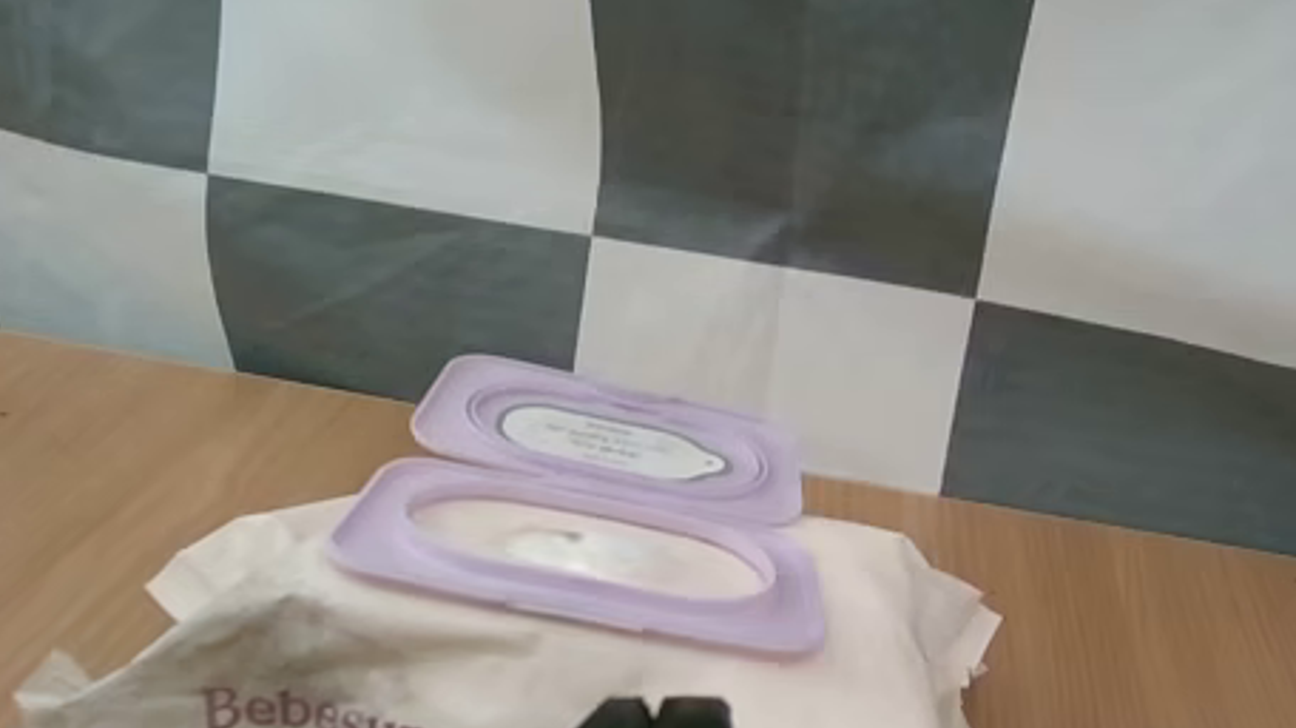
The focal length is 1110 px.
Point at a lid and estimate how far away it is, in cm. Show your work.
Position in the image: (504, 413)
Endpoints: (424, 396), (800, 485)
Span in the image = sqrt((800 - 424)^2 + (485 - 396)^2) = 386 px
Physical span: about 11.2 cm
Distance from the camera = focal length * physical span / span in the image = 1110 * 11.2 / 386 = 32.2 cm
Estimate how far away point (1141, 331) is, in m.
0.418
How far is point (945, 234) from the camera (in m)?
0.416
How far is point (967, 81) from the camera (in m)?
0.383
